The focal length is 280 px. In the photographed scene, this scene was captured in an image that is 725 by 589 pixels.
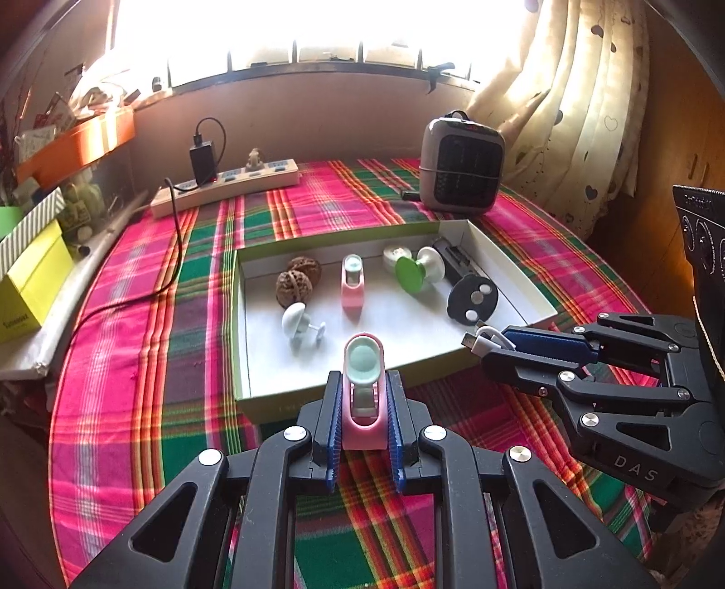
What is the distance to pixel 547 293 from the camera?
0.260 m

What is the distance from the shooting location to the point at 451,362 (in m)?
0.168

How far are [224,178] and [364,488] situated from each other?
45.3 cm

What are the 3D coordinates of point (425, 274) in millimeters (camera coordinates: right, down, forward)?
(54, -28, 233)

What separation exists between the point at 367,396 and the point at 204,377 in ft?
0.445

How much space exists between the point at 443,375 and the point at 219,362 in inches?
6.31

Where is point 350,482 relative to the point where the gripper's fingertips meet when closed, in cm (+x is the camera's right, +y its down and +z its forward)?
(-0.7, 6.4, 0.6)

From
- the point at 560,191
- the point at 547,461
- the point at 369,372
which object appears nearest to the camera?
the point at 369,372

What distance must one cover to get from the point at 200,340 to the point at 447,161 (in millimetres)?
334

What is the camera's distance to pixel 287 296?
0.660ft

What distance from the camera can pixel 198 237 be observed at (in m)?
0.297

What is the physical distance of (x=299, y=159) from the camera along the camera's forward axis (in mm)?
537

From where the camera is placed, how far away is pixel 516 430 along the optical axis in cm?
15.8

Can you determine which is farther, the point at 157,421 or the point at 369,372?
the point at 157,421

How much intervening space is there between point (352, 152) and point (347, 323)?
0.497 metres

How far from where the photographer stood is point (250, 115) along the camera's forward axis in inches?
17.35

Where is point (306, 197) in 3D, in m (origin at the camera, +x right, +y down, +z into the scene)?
(-0.080, -0.158, 0.370)

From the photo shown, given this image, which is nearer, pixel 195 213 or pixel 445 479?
pixel 445 479

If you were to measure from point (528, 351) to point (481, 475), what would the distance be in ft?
0.316

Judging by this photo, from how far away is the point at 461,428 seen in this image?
161 millimetres

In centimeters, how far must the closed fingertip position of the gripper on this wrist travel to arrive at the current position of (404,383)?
4.8

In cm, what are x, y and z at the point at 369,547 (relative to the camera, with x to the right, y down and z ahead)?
(0.4, 12.8, 10.9)

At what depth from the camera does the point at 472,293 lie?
0.216m

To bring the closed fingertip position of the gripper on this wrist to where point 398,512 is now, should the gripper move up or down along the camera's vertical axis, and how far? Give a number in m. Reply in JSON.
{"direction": "down", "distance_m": 0.079}

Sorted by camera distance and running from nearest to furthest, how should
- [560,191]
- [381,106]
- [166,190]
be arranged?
[166,190] < [381,106] < [560,191]

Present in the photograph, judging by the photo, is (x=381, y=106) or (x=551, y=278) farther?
(x=381, y=106)

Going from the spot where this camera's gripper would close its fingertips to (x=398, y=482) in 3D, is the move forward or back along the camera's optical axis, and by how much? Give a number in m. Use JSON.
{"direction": "back", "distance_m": 0.063}
